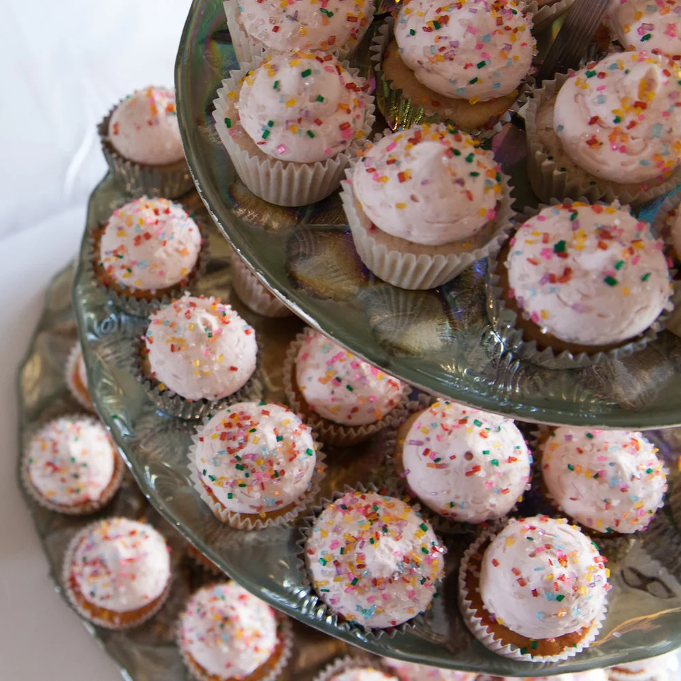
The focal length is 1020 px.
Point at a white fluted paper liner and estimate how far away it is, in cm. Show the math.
Position in the image: (413, 255)
Endpoints: (354, 242), (501, 245)
Size in the image = √((501 - 354)² + (245 - 242)²) = 147 px
Real size ≈ 4.0 cm
Depth = focal length · real size / size in the image = 1020 · 4.0 / 147 = 27.8 cm
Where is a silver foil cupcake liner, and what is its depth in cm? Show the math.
Position in the image: (326, 425)
Endpoints: (284, 378), (379, 432)
Size in the image = √((379 - 284)² + (432 - 378)²) = 109 px
Real size ≈ 3.9 cm
Depth = focal length · real size / size in the image = 1020 · 3.9 / 109 = 36.5 cm
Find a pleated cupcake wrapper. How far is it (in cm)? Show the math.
Position in the image: (548, 354)
Endpoints: (488, 317), (643, 349)
Size in the image = √((643 - 488)² + (349 - 317)²) = 158 px
Real size ≈ 4.3 cm
Depth = focal length · real size / size in the image = 1020 · 4.3 / 158 = 27.8 cm
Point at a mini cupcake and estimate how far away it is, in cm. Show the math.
Position in the image: (579, 286)
Endpoints: (490, 314), (664, 259)
Size in the image = √((664 - 490)² + (314 - 259)²) = 182 px
Real size ≈ 4.7 cm
Depth = focal length · real size / size in the image = 1020 · 4.7 / 182 = 26.3 cm
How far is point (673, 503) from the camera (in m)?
0.361
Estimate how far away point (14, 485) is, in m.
0.464
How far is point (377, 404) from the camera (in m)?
0.355
